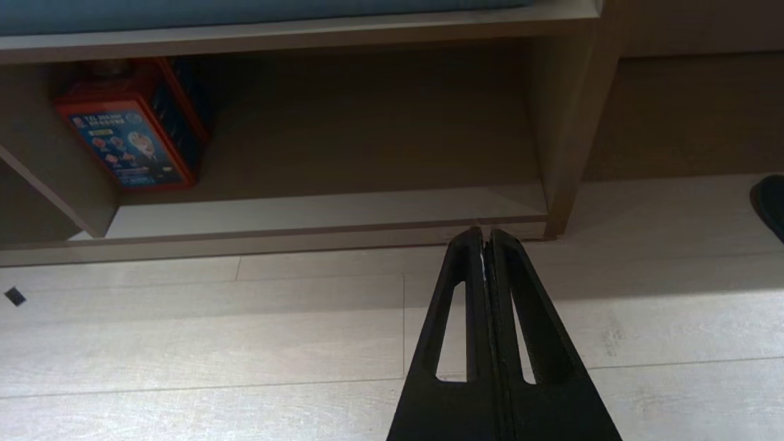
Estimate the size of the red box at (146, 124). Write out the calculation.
True size ≈ 16.2 cm
Edge pixels: (95, 157), (179, 104)
Apparent size = √((179 − 95)² + (157 − 104)²) = 99 px
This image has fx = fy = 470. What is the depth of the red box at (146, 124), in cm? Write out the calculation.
Distance from the camera = focal length × true size / apparent size = 470 × 16.2 / 99 = 76.9 cm
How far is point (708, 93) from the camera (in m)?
1.054
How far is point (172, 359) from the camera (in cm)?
75.5
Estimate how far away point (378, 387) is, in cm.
72.4
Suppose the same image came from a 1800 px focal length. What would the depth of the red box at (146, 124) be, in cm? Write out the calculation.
Distance from the camera = focal length × true size / apparent size = 1800 × 16.2 / 99 = 294.5 cm
